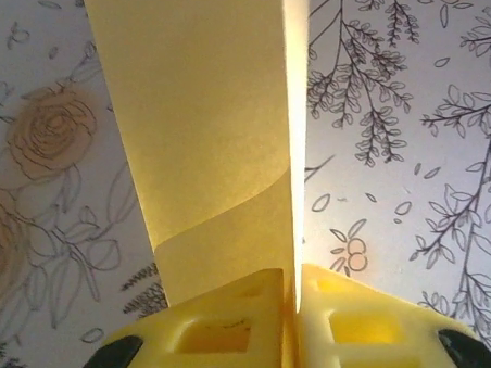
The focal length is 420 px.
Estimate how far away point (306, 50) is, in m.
0.14
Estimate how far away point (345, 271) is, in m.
0.12
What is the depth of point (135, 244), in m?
0.12
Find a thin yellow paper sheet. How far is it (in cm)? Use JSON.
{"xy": [197, 9], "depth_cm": 14.1}
